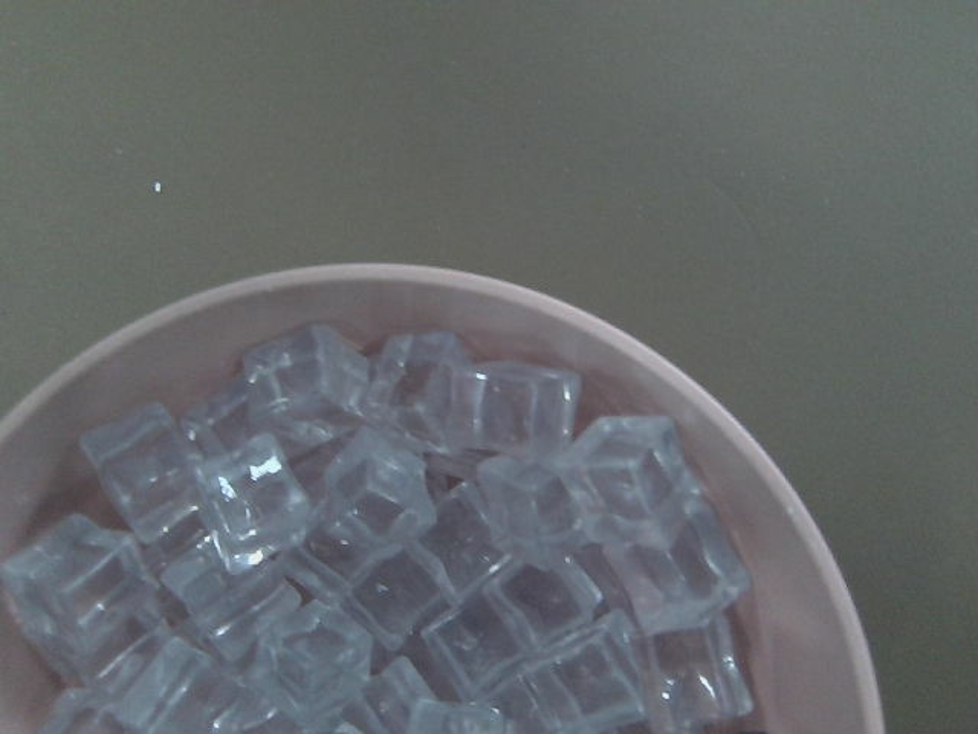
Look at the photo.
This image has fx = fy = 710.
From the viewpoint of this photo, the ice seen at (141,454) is 17 cm away.
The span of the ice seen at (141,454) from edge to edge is 2 cm.
